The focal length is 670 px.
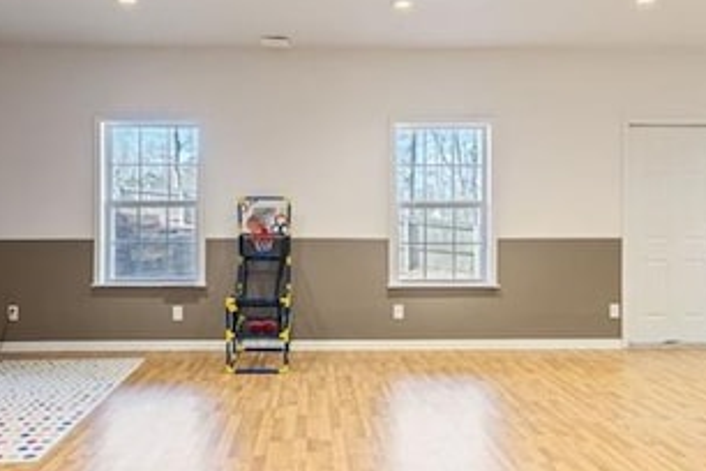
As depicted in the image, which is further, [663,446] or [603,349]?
[603,349]

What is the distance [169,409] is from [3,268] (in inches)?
108

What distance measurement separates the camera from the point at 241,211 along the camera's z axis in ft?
18.8

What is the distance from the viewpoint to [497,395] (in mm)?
4506

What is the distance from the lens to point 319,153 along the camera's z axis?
6.01 metres

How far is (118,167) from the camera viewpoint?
597 centimetres

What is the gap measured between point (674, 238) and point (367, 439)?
407cm

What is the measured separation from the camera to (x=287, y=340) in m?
5.29

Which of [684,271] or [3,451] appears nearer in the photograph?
[3,451]

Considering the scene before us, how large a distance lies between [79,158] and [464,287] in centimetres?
363

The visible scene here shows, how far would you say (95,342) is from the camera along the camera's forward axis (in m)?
5.88

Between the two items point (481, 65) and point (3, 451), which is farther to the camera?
point (481, 65)

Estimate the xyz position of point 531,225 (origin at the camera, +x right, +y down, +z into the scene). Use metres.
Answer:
(1.60, -0.10, 6.15)

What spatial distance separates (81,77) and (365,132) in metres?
2.58

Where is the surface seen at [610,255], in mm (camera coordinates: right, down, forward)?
(2296, 171, 6186)

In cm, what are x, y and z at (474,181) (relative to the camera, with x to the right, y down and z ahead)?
(109, -50, 619)

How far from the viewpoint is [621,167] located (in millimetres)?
6185

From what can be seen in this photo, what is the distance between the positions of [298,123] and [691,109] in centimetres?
352

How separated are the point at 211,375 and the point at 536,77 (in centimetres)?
384

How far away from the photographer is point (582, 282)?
6.18m

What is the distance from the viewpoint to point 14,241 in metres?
5.82
